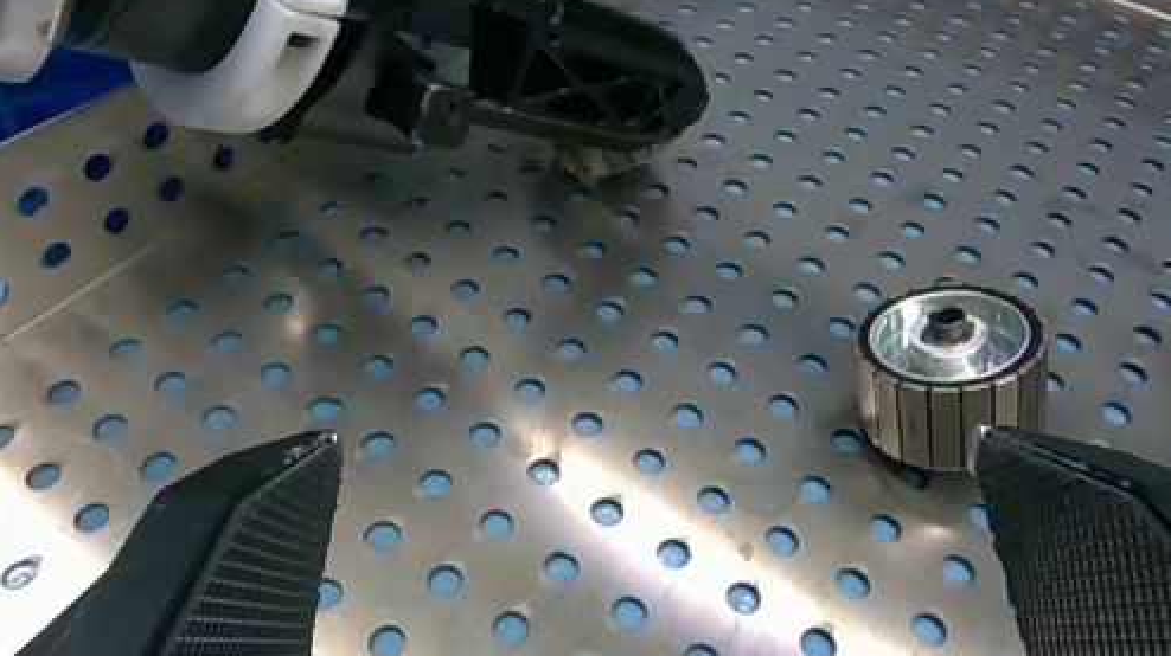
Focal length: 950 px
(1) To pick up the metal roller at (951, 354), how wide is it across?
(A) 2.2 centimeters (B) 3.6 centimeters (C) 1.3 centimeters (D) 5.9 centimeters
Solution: (B) 3.6 centimeters
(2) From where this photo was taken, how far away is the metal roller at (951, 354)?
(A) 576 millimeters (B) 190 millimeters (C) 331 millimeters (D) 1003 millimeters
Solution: (B) 190 millimeters
